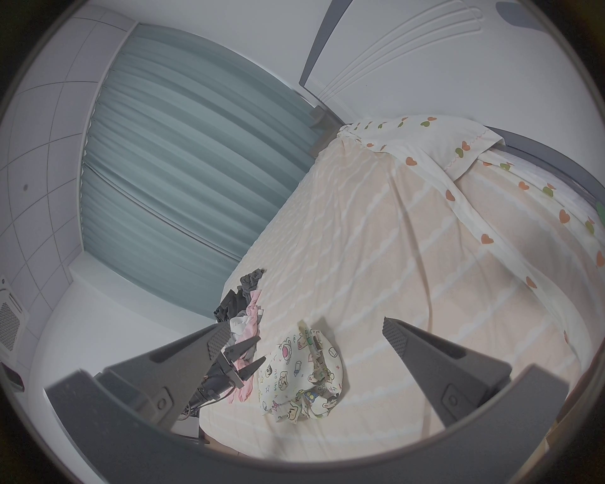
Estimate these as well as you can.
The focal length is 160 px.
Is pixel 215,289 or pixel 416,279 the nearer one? Pixel 416,279.
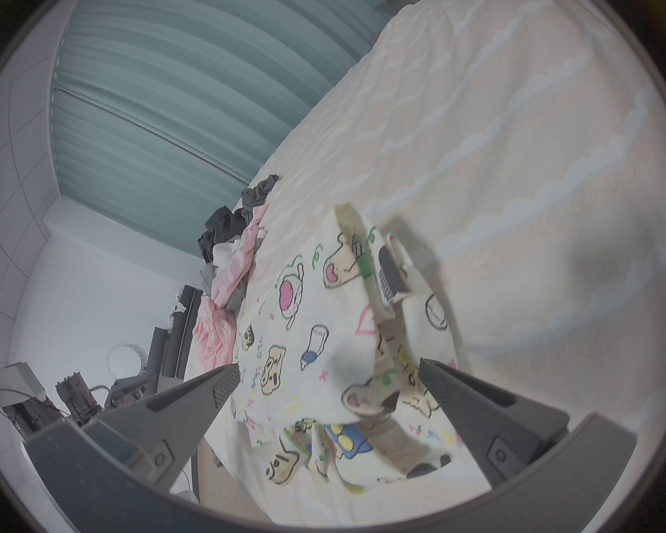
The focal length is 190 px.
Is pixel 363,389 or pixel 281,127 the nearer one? Pixel 363,389.
